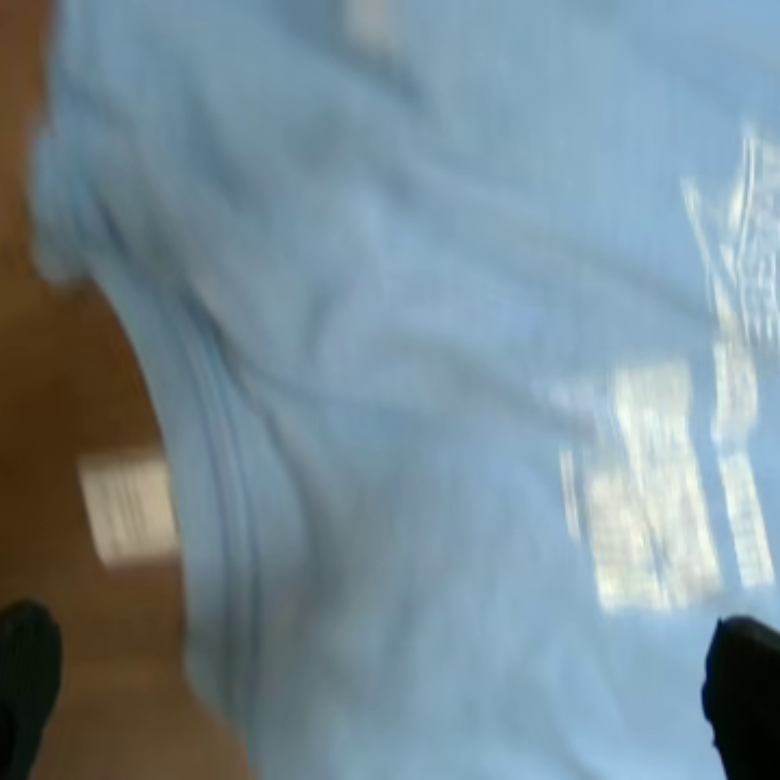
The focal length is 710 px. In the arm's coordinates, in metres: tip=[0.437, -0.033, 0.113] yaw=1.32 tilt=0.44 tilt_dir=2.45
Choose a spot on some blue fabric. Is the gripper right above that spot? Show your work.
Blue fabric: at (586, 278)
Spot straight below the gripper: (305, 478)
Gap right in the image ≈ 0.088 m
Gap up in the image ≈ 0.062 m
Image right, in the arm's axes = (cos(yaw), sin(yaw)) = (cos(1.32), sin(1.32)) = (0.248, 0.969)
Image up, in the arm's axes = (-sin(yaw), cos(yaw)) = (-0.969, 0.248)
Move = gap right * image right + gap up * image up = 0.088 * (0.248, 0.969) + 0.062 * (-0.969, 0.248) = (-0.038, 0.101) m
New position = tip + move = (0.437, -0.033) + (-0.038, 0.101) = (0.399, 0.068) m
Distance to move = sqrt((-0.038)^2 + 0.101^2) = 0.108 m
Lined up (within 0.02 m)? 0.108 >= 0.02, so no
